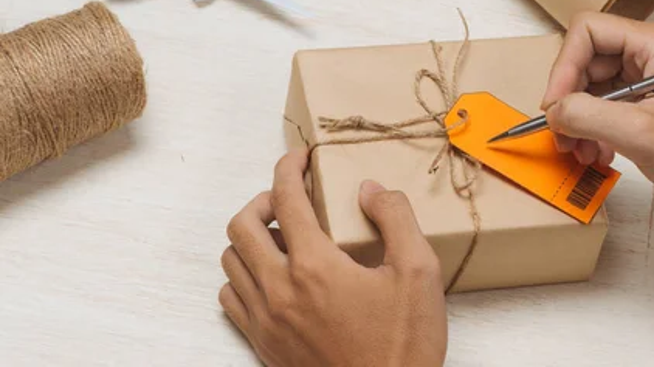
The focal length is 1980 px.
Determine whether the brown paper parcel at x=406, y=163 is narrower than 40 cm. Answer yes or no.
Yes

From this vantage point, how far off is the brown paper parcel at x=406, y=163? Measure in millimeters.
That's 1093 mm.

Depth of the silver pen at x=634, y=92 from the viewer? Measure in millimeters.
I'd say 1077 mm.

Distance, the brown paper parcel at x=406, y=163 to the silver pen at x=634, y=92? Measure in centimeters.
Just about 13.1 cm.

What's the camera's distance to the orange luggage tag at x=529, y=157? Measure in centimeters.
It's roughly 110.5 cm from the lens.

